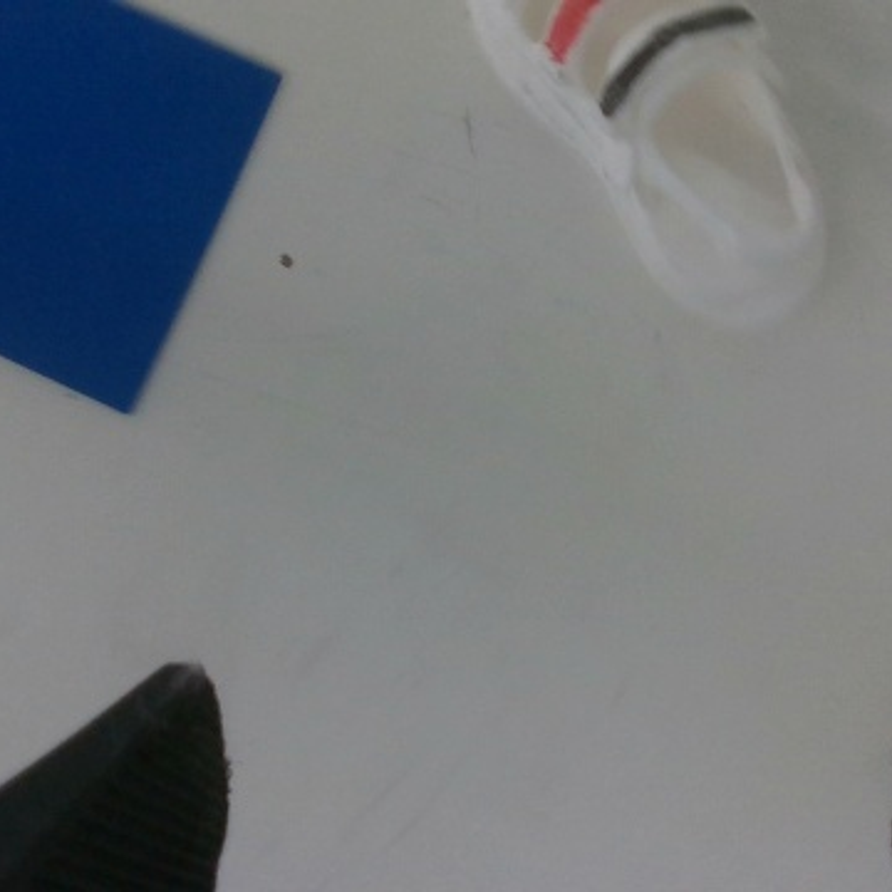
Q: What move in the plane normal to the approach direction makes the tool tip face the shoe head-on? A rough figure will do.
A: About 0.04 m to the right and 0.05 m up.
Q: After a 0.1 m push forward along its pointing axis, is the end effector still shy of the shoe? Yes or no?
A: yes
